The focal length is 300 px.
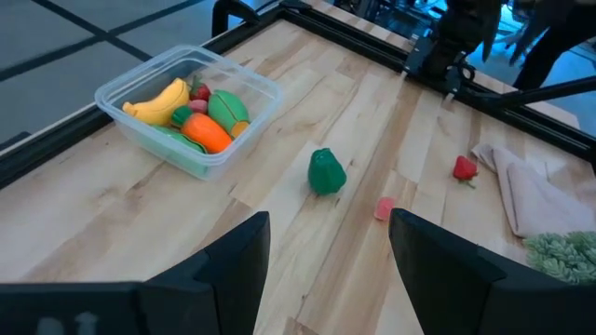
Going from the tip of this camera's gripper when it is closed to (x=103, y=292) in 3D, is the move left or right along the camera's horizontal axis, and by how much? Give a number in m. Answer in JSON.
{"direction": "left", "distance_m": 0.033}

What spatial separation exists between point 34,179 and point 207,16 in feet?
7.87

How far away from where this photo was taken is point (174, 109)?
1.299ft

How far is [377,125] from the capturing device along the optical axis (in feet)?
1.72

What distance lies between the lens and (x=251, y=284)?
0.264ft

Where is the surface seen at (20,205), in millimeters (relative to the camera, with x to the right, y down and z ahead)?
(-283, 35, 302)

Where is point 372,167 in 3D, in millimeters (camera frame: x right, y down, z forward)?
(108, -4, 454)

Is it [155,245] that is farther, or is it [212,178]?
[212,178]

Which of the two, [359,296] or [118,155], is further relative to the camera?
[118,155]

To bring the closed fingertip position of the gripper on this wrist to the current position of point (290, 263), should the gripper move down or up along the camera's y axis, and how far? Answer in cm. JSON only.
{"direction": "down", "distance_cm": 8.3}

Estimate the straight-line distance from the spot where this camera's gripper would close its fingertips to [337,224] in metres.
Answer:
0.27

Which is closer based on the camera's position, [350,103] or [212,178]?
[212,178]

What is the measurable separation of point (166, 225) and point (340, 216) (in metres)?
0.20

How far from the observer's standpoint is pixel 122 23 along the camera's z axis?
2.02 m

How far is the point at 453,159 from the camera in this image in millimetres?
513

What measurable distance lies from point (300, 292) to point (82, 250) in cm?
21.8

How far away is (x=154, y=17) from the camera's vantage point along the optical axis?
2159mm

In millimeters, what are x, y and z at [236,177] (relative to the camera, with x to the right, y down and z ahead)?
(-83, 8, 386)

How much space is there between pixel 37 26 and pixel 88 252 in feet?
7.33

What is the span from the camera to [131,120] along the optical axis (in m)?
0.32

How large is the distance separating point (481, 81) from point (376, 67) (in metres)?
0.28

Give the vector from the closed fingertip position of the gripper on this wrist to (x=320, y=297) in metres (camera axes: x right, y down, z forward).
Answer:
(0.011, 0.113, 0.204)

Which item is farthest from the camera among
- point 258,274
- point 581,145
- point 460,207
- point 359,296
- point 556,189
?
point 581,145

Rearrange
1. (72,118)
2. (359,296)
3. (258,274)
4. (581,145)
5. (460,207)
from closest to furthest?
(258,274)
(359,296)
(72,118)
(460,207)
(581,145)

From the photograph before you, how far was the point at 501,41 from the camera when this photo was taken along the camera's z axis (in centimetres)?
325.5

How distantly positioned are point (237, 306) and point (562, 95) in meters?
0.73

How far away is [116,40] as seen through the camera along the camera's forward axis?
1.89 meters
